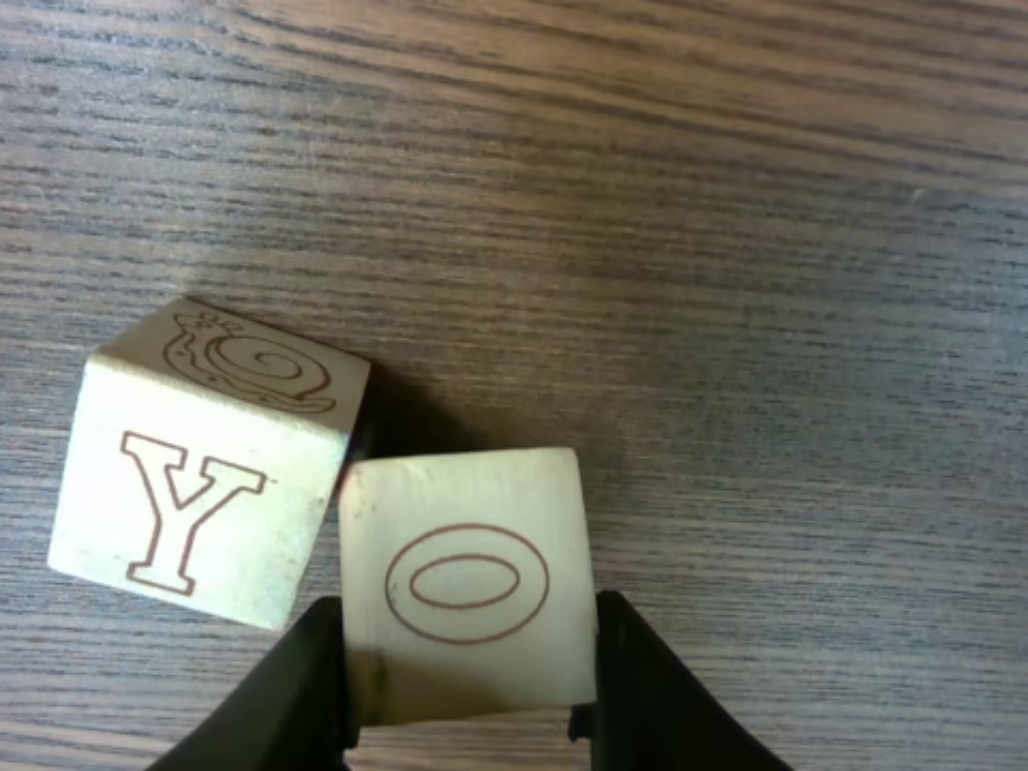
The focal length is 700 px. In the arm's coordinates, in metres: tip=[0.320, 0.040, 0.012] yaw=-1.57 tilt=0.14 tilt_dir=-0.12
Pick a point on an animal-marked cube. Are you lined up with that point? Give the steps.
Animal-marked cube: pixel (219, 399)
Where the gripper would land: (463, 633)
Offset right in the picture ≈ -0.028 m
Offset up in the picture ≈ 0.036 m
Picture right, in the arm's axes = (cos(yaw), sin(yaw)) = (cos(-1.57), sin(-1.57)) = (0.001, -1.000)
Picture up, in the arm's axes = (-sin(yaw), cos(yaw)) = (1.000, 0.001)
Move = offset right · picture right + offset up · picture up = -0.028 · (0.001, -1.000) + 0.036 · (1.000, 0.001) = (0.036, 0.028) m
New position = tip + move = (0.320, 0.040) + (0.036, 0.028) = (0.356, 0.068) m
Distance to move = √(0.036² + 0.028²) = 0.046 m
Lined up (within 0.02 m)? 0.046 ≥ 0.02, so no
